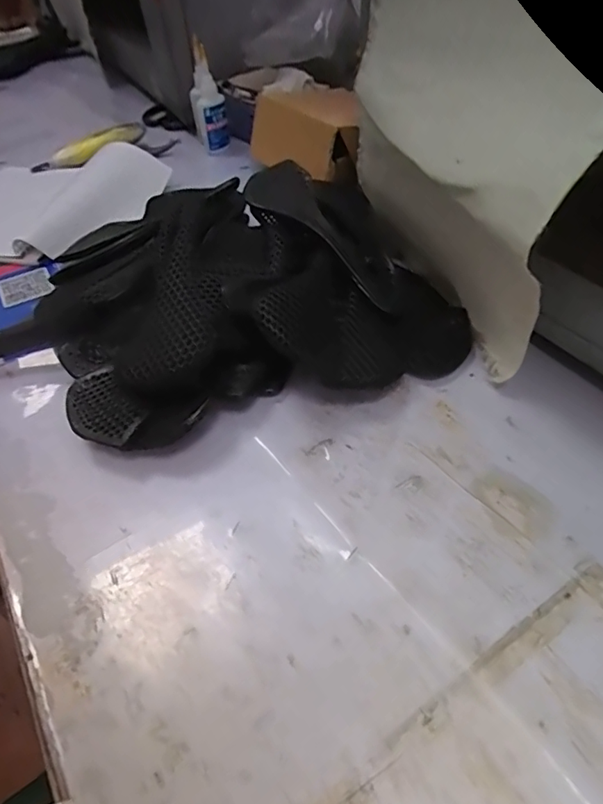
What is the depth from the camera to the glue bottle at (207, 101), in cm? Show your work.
Opposite edges: (193, 35), (218, 152)
True span parallel to the image plane ≈ 16.6 cm
Span in pixels = sqrt((218 - 193)^2 + (152 - 35)^2) = 120 px
Focal length ≈ 510 px
Depth = focal length * true span / span in pixels = 510 * 16.6 / 120 = 70.5 cm
